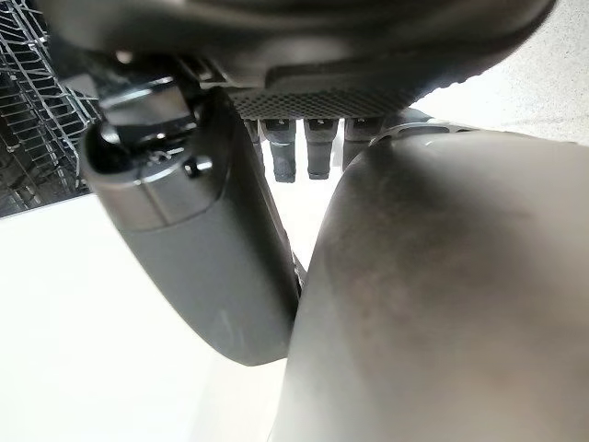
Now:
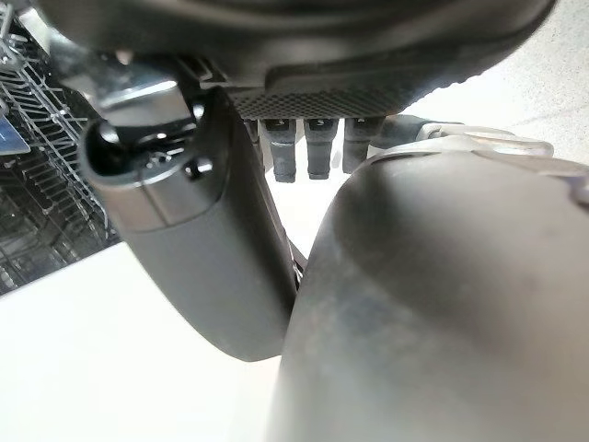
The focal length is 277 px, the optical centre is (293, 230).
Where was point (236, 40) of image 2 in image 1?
on the gripper
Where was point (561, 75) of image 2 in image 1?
[568, 95]
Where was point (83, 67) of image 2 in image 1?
on the gripper
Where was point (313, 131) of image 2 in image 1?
on the gripper
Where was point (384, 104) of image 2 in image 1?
on the gripper
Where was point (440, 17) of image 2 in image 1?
on the gripper
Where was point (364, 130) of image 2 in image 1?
on the gripper
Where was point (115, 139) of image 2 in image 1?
on the gripper
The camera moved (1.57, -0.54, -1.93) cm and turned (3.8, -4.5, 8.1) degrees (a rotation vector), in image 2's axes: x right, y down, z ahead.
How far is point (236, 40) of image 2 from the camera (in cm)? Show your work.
In image 1: it moves with the camera, so can't triangulate
Depth by eye ≈ 4.3 cm
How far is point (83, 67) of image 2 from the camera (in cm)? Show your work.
In image 1: it moves with the camera, so can't triangulate
Depth by eye ≈ 4.4 cm
